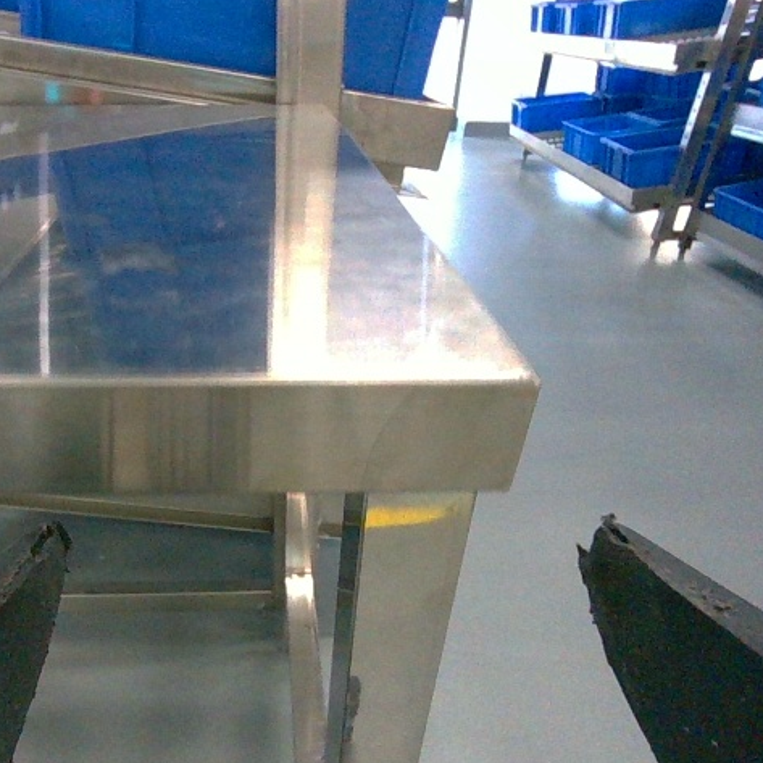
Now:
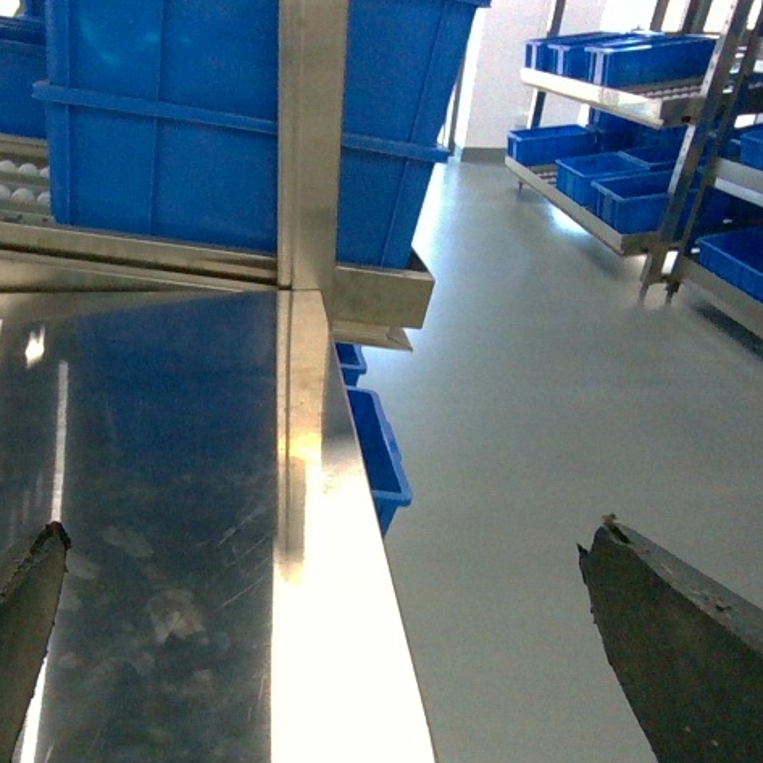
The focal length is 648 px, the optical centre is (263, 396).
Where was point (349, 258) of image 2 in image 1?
[357, 85]
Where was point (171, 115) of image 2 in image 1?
out of view
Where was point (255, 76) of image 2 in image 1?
out of view
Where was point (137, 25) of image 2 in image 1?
out of view
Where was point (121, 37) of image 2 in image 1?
out of view
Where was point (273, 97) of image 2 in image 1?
out of view
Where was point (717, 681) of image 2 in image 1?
on the gripper
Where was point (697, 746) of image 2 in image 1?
on the gripper
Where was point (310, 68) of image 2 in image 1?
out of view
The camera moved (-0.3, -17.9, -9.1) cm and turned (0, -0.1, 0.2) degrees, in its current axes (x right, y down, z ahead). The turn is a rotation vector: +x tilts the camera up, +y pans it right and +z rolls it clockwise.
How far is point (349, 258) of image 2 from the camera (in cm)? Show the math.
Same point in image 1: (357, 85)
Lens distortion: small
Corrected for the turn = (357, 85) rotated by (0, 0.1, -0.2) degrees = (357, 85)
Parallax in y = 85 - 258 = -173 px
Pixels from centre = 85 - 396 = -311 px
Depth = (focal length * move down - pixels from centre * move ahead) / parallax = (648 * (-17.9) - (-311) * (-9.1)) / (-173) = (-11599.2 - 2830.1) / (-173) = -14429.3 / (-173) = 83.4 cm
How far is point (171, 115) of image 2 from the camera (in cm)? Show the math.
Same point in image 1: out of view, so can't triangulate
Estimated depth ≈ 73.1 cm
